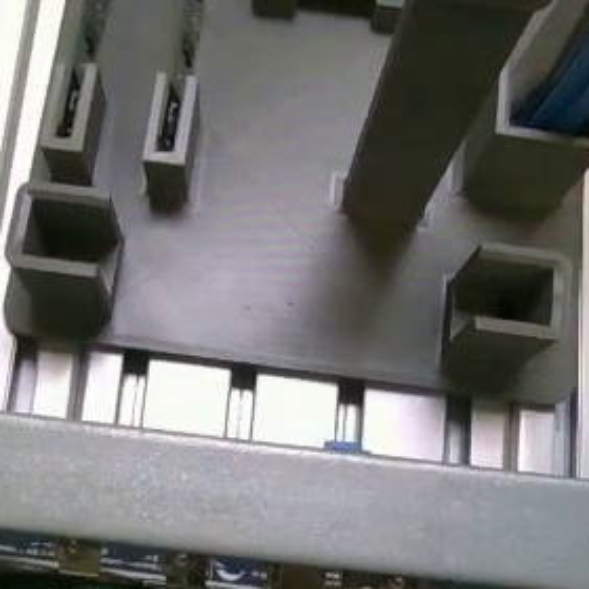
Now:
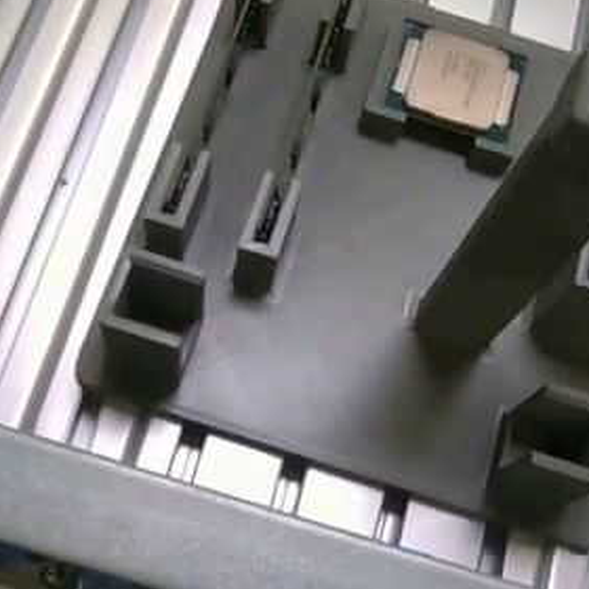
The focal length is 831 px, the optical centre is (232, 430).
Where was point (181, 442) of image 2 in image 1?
[126, 372]
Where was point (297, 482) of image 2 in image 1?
[250, 391]
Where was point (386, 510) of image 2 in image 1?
[343, 402]
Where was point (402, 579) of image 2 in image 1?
[292, 477]
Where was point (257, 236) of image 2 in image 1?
[160, 145]
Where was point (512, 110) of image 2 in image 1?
out of view
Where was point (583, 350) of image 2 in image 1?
[519, 202]
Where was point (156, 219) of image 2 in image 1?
[52, 146]
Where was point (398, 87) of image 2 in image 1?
out of view
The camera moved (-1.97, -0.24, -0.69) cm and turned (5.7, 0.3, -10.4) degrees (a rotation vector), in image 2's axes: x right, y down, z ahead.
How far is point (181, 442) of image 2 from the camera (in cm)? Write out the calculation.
Same point in image 1: (126, 372)
Lens distortion: small
Without the rotation = (126, 372) rotated by (-5.7, -0.3, 10.4) degrees = (127, 436)
Shift in x = 127 - 181 = -54 px
Pixels from centre = 127 - 232 = -105 px
Depth = (focal length * move right - pixels from centre * move ahead) / shift = (831 * (-1.97) - (-105) * (-0.69)) / (-54) = (-1637.07 - 72.45) / (-54) = -1709.52 / (-54) = 31.7 cm
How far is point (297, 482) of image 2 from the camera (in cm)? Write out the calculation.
Same point in image 1: (250, 391)
Lens distortion: small
Without the rotation = (250, 391) rotated by (-5.7, -0.3, 10.4) degrees = (245, 477)
Shift in x = 245 - 297 = -52 px
Pixels from centre = 245 - 232 = 13 px
Depth = (focal length * move right - pixels from centre * move ahead) / shift = (831 * (-1.97) - 13 * (-0.69)) / (-52) = (-1637.07 - (-8.97)) / (-52) = -1628.1 / (-52) = 31.3 cm
